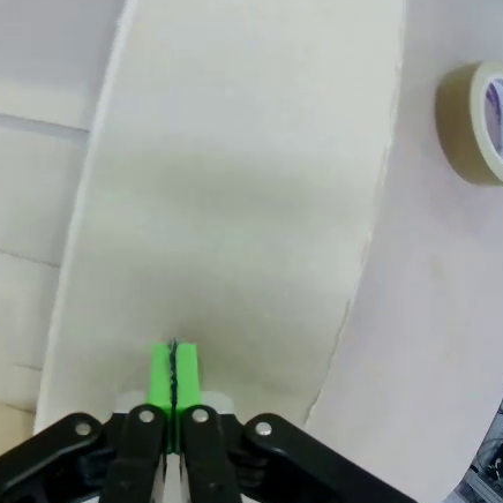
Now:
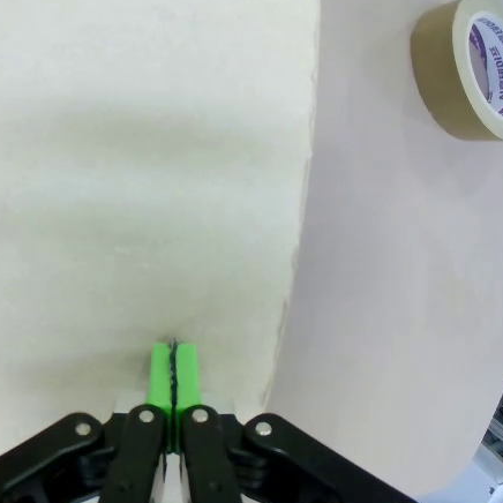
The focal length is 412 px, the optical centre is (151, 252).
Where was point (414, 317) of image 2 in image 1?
[416, 334]
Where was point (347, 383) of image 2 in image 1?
[353, 386]
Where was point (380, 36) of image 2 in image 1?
[410, 87]
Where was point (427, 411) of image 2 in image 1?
[420, 427]
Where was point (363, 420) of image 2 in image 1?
[363, 425]
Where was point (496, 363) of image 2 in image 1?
[486, 393]
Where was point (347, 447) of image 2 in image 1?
[345, 449]
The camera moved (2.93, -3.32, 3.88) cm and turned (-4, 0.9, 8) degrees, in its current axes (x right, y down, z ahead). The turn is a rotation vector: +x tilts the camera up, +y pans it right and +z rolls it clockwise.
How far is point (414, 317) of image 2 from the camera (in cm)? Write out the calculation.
In image 1: (416, 334)
Lens distortion: too large to triangulate
Depth ~ 27.7 cm
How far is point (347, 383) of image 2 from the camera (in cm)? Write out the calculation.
In image 1: (353, 386)
Lens distortion: too large to triangulate
Depth ~ 28.4 cm
